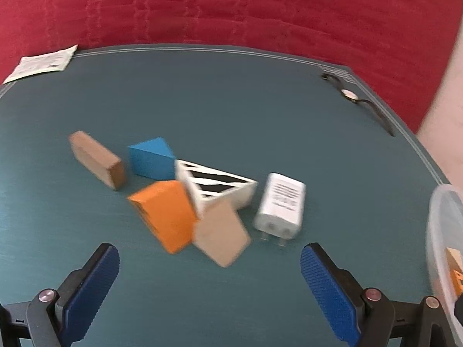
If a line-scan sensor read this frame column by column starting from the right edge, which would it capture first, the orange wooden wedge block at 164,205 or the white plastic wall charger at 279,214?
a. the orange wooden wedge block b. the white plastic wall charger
b
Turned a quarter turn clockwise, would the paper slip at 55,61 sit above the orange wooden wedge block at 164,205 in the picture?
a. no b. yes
b
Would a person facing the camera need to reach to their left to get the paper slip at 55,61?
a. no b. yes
a
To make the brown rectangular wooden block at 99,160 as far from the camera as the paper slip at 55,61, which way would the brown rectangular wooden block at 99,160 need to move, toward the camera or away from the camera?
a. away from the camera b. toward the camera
a
